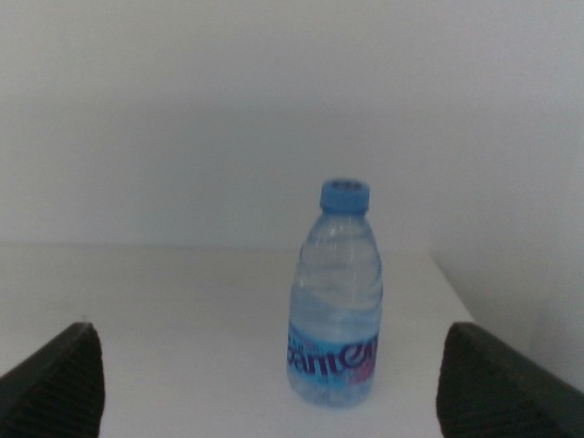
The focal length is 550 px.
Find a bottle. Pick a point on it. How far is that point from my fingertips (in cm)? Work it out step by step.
Where the fingertips would meet: pixel (273, 365), depth ≈ 11.9 cm
Bottle: pixel (336, 286), depth ≈ 37.1 cm
Forward = object depth − fingertip depth = 37.1 − 11.9 = 25.2 cm
Right of the fingertips ≈ 5.6 cm
Down from the fingertips ≈ 1.4 cm
Total distance = √(forward² + right² + down²) = √(25.2² + 5.6² + 1.4²) = 25.9 cm
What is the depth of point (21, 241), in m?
0.669
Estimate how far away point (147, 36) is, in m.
0.576
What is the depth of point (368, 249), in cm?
37.4
